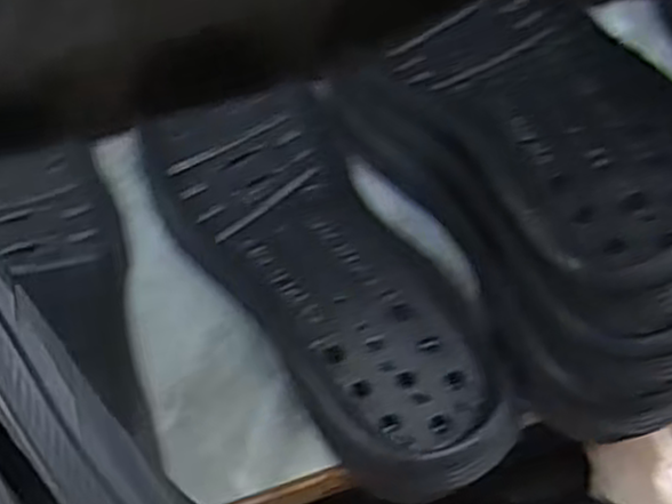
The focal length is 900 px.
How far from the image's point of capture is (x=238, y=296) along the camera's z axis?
49.1 cm

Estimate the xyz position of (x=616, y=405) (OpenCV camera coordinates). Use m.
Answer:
(0.133, 0.072, 0.423)

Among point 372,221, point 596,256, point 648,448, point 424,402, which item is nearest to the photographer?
point 596,256

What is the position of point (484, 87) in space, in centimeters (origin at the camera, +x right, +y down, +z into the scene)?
(7.9, -8.8, 48.5)

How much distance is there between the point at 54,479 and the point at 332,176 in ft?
0.978

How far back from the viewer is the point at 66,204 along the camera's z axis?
0.522 metres

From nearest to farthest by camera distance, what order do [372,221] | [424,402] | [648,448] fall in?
[424,402] < [372,221] < [648,448]

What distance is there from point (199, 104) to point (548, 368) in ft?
0.887

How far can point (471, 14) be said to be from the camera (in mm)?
527

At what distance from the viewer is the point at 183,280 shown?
497mm

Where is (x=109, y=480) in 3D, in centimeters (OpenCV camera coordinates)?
(-6.5, 6.6, 26.0)

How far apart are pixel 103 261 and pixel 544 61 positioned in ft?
0.864

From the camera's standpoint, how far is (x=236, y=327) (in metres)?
0.484

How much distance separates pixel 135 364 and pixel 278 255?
9.6 centimetres

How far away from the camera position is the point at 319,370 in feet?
1.478

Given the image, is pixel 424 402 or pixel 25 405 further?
pixel 424 402

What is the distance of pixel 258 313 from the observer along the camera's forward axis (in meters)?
0.484

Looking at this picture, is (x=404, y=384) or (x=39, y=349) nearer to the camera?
(x=39, y=349)

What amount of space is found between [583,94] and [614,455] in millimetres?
614

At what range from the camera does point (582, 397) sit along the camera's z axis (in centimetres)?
43.3

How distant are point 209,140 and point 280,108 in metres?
0.047

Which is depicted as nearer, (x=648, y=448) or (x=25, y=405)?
(x=25, y=405)

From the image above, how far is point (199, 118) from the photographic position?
1.825 ft
